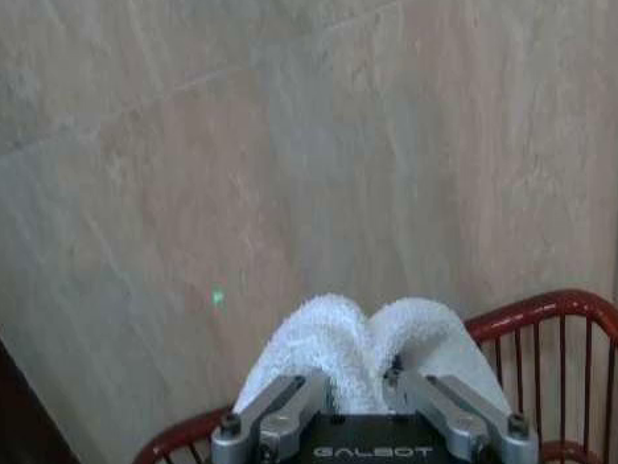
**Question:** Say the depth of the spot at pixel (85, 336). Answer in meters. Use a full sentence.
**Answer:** In this image, the depth of the spot at pixel (85, 336) is roughly 0.368 meters.

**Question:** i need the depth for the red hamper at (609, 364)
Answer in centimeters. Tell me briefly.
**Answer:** The red hamper at (609, 364) sits 32.7 centimeters from the camera.

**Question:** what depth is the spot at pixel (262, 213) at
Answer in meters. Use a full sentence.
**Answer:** In this image, the depth of the spot at pixel (262, 213) is roughly 0.325 meters.

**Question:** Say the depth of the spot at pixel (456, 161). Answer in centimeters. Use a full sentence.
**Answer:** From the viewpoint of this photo, the spot at pixel (456, 161) is 31.1 centimeters away.

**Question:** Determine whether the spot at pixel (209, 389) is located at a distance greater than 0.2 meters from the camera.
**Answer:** Yep

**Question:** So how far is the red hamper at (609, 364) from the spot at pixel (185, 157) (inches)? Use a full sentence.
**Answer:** A string stretched from the red hamper at (609, 364) to the spot at pixel (185, 157) would measure 13.7 inches.

